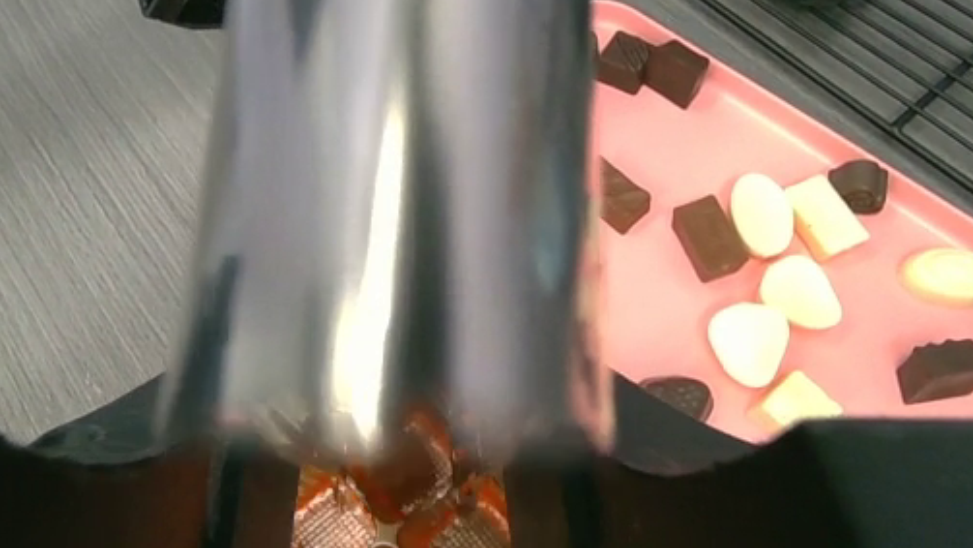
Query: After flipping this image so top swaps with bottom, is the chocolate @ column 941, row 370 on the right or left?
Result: right
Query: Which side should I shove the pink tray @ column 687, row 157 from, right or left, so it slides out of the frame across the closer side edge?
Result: left
